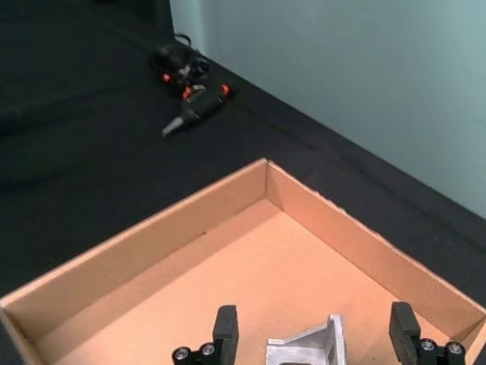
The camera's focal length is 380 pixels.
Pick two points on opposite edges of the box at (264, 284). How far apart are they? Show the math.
Physical size ≈ 25.2 cm
Endpoints: (6, 296), (437, 277)
Size in pixels = √((437 - 6)² + (296 - 277)²) = 431 px
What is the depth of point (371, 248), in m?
0.271
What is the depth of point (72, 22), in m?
0.593
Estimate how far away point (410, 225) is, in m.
0.330
